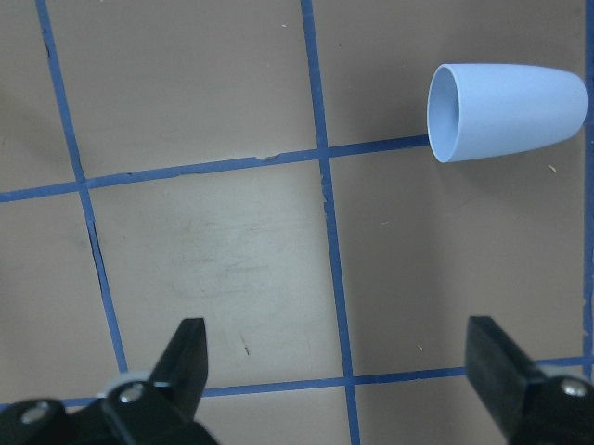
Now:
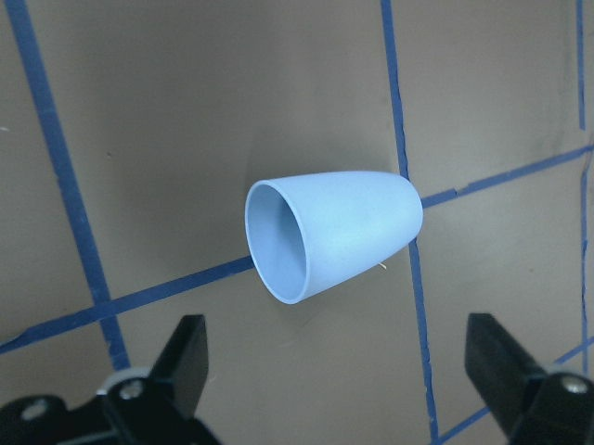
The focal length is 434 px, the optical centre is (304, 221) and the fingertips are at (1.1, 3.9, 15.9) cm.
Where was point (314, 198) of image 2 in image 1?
[478, 76]
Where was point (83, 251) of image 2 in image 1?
[315, 110]
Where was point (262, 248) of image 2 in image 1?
[437, 126]
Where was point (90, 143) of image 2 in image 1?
[330, 37]
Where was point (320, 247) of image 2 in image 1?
[473, 118]
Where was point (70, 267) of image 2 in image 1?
[307, 119]
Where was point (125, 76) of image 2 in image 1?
out of view
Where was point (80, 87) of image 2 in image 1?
out of view
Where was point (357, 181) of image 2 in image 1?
[524, 70]
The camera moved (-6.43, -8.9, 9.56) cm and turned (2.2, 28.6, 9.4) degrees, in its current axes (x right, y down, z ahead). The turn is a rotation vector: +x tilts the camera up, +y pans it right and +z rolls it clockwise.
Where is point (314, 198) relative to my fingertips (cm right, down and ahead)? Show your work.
Match in image 1: (478, 76)
Lens distortion: small
With the camera's turn undone = (478, 76) rotated by (-2.2, -28.6, -9.4) degrees = (230, 94)
Parallax in y = 94 − 198 = -104 px
Pixels from centre = 94 − 221 = -127 px
Depth = (focal length × move down − pixels from centre × move ahead) ÷ parallax = (434 × (-8.9) − (-127) × 9.56) ÷ (-104) = (-3862.6 − (-1214.12)) ÷ (-104) = -2648.48 ÷ (-104) = 25.5 cm
Right of the camera = (x − centre x) × depth ÷ focal length = (314 − 304) × 25.5 ÷ 434 = 0.6 cm
Down from the camera = (y − centre y) × depth ÷ focal length = (198 − 221) × 25.5 ÷ 434 = -1.4 cm
Offset = (right, down, depth) − fingertips = (0.6, -1.4, 25.5) − (1.1, 3.9, 15.9) = (-0.5, -5.3, 9.6) cm
Between the fingers? no
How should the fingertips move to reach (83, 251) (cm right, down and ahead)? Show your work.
Match in image 1: (315, 110)
Lens distortion: small
With the camera's turn undone = (315, 110) rotated by (-2.2, -28.6, -9.4) degrees = (63, 133)
Parallax in y = 133 − 251 = -118 px
Pixels from centre = 133 − 221 = -88 px
Depth = (focal length × move down − pixels from centre × move ahead) ÷ parallax = (434 × (-8.9) − (-88) × 9.56) ÷ (-118) = (-3862.6 − (-841.28)) ÷ (-118) = -3021.32 ÷ (-118) = 25.6 cm
Right of the camera = (x − centre x) × depth ÷ focal length = (83 − 304) × 25.6 ÷ 434 = -13.0 cm
Down from the camera = (y − centre y) × depth ÷ focal length = (251 − 221) × 25.6 ÷ 434 = 1.8 cm
Offset = (right, down, depth) − fingertips = (-13.0, 1.8, 25.6) − (1.1, 3.9, 15.9) = (-14.1, -2.1, 9.7) cm
Between the fingers? no
